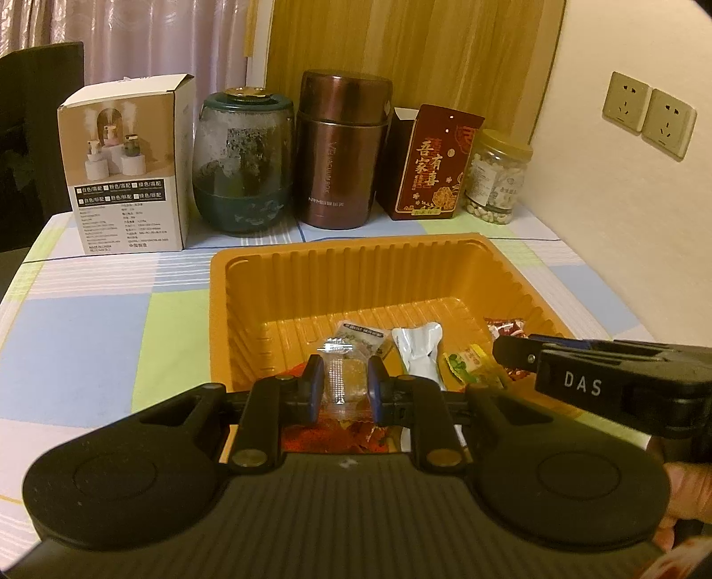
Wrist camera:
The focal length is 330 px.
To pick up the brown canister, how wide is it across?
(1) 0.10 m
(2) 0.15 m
(1)
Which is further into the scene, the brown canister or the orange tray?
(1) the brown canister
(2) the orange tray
(1)
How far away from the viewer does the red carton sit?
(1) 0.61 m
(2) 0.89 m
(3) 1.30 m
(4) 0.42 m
(4)
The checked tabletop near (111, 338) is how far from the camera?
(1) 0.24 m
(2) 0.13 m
(1)
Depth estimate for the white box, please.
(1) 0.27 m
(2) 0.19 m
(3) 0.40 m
(1)
